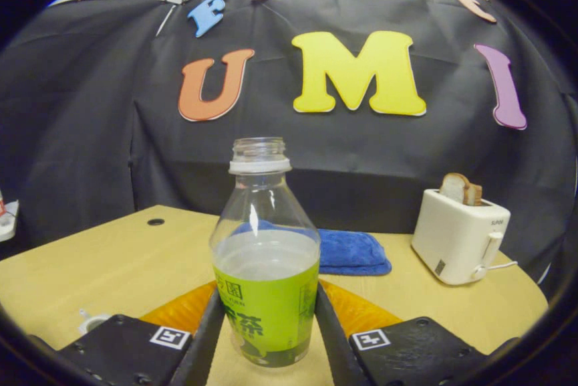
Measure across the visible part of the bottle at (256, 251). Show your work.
True span ≈ 5.5 cm
Endpoints: (212, 251), (319, 251)
Apparent span = 319 - 212 = 107 px
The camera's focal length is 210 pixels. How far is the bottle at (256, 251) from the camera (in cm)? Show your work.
Depth = focal length × true span / apparent span = 210 × 5.5 / 107 = 10.8 cm
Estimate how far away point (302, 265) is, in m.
0.099
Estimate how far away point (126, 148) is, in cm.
88.5
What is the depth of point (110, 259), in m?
0.357
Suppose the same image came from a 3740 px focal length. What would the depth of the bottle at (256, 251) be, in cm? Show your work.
Depth = focal length × true span / apparent span = 3740 × 5.5 / 107 = 192.2 cm
